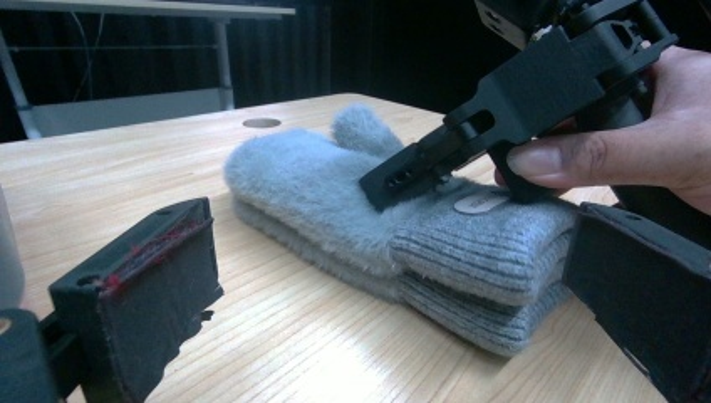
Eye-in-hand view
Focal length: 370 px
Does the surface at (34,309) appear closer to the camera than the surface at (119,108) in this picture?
Yes.
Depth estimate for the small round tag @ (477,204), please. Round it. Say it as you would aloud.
Seventeen centimetres.
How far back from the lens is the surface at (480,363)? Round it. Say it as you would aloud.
Sixteen centimetres.
